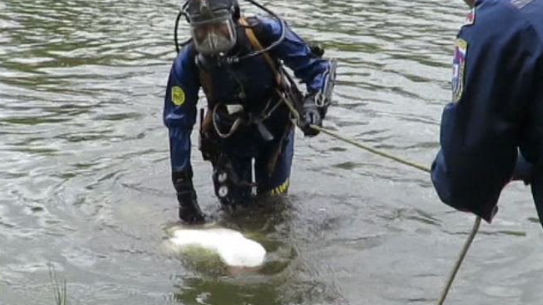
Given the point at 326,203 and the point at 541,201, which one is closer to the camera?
the point at 541,201

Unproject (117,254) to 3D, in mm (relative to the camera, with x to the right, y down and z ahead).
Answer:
(-914, 605, 5966)

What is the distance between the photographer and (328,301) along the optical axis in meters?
5.32

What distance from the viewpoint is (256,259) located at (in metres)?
5.73

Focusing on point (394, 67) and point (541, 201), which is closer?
point (541, 201)

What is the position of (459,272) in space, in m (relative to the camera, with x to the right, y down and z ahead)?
(1.05, 0.67, 5.65)

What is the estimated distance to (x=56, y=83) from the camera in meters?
9.52

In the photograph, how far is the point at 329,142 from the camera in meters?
7.91

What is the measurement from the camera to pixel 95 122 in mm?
8394

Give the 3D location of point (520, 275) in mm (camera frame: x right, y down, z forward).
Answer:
(1350, 666, 5484)

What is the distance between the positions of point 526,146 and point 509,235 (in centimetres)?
348

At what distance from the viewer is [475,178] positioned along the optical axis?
263 centimetres

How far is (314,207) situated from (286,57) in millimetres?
1148

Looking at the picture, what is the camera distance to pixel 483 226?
618cm

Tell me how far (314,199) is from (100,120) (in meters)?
2.46

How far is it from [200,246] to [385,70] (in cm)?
426

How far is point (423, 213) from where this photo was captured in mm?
6434

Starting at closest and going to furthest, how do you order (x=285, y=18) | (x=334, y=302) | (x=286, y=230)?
(x=334, y=302) < (x=286, y=230) < (x=285, y=18)

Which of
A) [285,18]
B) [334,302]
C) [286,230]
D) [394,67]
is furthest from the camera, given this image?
[285,18]

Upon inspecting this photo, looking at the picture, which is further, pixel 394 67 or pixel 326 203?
pixel 394 67

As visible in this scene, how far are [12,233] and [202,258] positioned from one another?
127cm

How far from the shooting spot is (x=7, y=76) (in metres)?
9.79

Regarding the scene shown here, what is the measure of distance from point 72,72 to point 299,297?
5266 millimetres
